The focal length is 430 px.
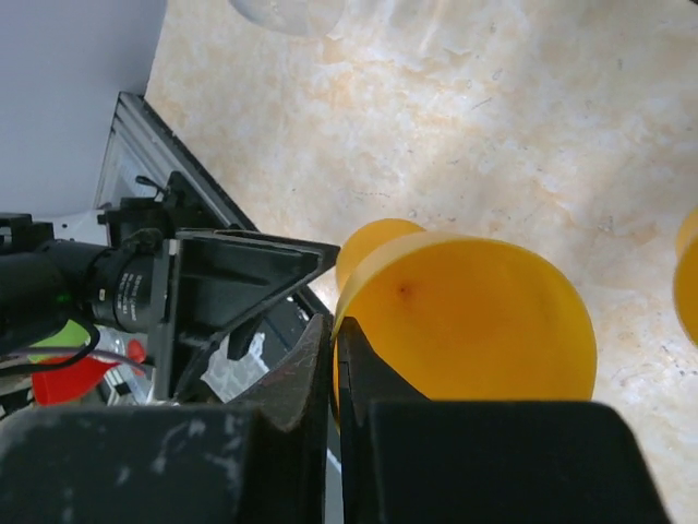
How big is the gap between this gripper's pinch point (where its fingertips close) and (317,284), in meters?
0.383

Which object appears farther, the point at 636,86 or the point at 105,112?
the point at 105,112

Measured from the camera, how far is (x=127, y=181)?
2.549 ft

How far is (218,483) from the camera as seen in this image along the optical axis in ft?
0.099

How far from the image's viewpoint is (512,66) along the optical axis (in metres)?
0.355

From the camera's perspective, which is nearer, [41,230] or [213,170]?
[41,230]

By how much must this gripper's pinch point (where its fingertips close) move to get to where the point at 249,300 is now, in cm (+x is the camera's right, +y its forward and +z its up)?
(-5.5, 10.2, 0.0)

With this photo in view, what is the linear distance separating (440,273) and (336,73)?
1.150ft

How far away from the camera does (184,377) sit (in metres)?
0.252

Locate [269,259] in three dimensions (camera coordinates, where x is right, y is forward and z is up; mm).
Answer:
(-46, 247, 4)

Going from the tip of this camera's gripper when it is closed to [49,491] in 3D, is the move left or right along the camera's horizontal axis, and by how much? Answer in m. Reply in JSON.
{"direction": "left", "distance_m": 0.017}

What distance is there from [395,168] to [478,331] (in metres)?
0.285

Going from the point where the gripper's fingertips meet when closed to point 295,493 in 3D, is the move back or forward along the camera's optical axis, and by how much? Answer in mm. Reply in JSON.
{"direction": "back", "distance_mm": 96}

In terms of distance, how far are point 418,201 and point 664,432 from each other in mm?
281

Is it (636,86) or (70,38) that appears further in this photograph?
(70,38)

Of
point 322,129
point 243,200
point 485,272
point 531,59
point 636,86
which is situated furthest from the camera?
point 243,200

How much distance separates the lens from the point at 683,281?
177 mm

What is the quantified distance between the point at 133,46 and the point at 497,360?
77.6 cm

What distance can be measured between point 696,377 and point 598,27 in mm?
269

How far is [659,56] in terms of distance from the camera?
0.971 feet

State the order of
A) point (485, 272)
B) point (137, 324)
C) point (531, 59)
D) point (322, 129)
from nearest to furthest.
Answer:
point (485, 272) → point (137, 324) → point (531, 59) → point (322, 129)

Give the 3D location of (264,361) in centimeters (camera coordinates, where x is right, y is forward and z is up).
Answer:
(-12.0, 60.7, -13.7)

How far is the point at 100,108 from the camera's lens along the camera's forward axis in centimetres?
74.5

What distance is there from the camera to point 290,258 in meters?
0.247

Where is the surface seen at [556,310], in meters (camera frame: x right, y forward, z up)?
(0.076, 0.155, -0.016)

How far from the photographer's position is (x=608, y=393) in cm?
35.0

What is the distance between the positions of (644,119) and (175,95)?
61.2cm
